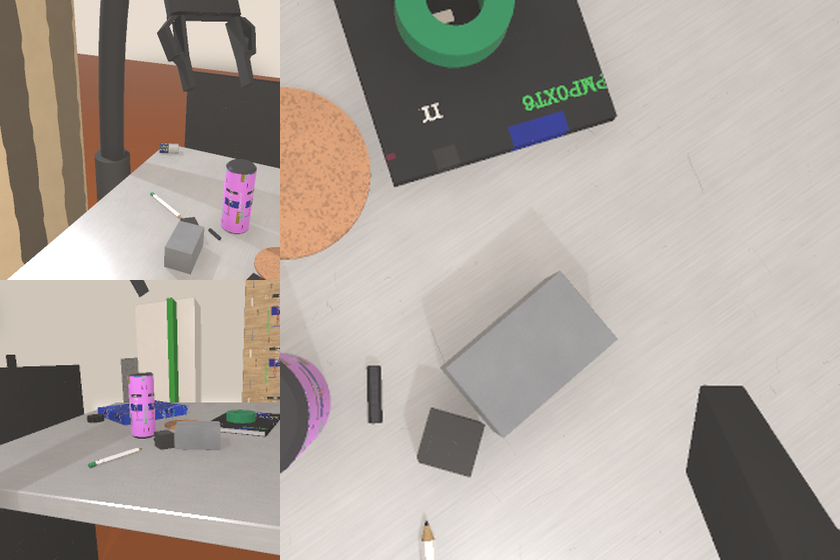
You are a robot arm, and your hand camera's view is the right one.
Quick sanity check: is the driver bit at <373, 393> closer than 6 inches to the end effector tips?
No.
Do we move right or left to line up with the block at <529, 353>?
right
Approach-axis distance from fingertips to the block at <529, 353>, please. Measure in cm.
22.2
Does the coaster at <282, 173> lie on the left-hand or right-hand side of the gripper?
left
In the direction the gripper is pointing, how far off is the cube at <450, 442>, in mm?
208
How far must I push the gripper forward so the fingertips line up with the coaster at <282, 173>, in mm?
297
